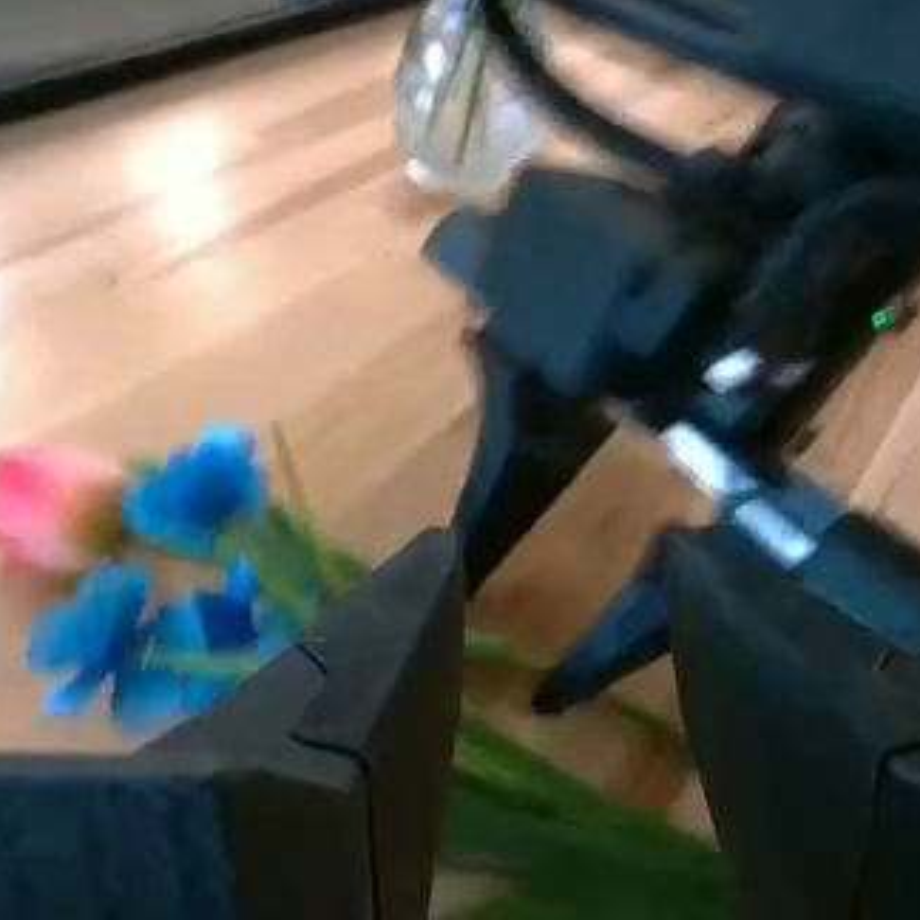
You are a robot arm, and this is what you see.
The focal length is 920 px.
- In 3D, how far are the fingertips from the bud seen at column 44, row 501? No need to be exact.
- 19cm away.
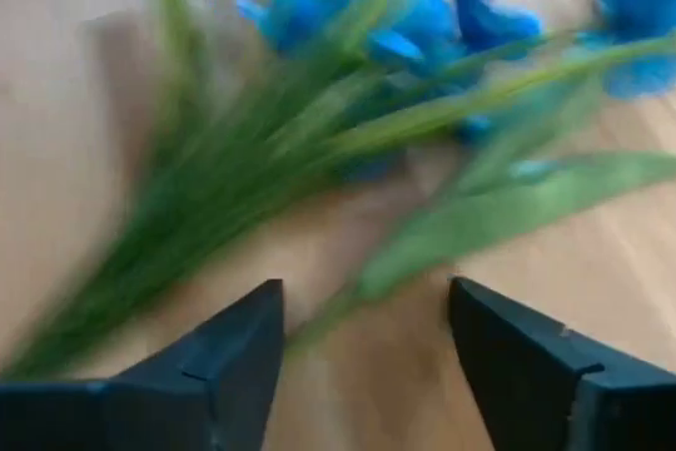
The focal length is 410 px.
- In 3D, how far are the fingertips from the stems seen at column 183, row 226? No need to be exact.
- 6cm away.
